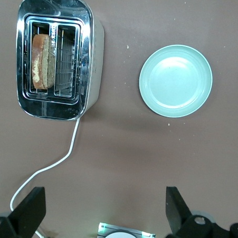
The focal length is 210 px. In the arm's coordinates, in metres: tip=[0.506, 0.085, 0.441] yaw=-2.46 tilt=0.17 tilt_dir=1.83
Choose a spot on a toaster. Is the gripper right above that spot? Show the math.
Toaster: at (87, 48)
Spot straight below the gripper: (127, 97)
Offset right in the picture ≈ -0.070 m
Offset up in the picture ≈ 0.129 m
Picture right, in the arm's axes = (cos(yaw), sin(yaw)) = (cos(-2.46), sin(-2.46)) = (-0.777, -0.630)
Picture up, in the arm's axes = (-sin(yaw), cos(yaw)) = (0.630, -0.777)
Move = offset right × picture right + offset up × picture up = -0.070 × (-0.777, -0.630) + 0.129 × (0.630, -0.777) = (0.136, -0.056) m
New position = tip + move = (0.506, 0.085) + (0.136, -0.056) = (0.642, 0.029) m
Distance to move = √(0.136² + (-0.056)²) = 0.147 m
Lined up (within 0.02 m)? 0.147 ≥ 0.02, so no
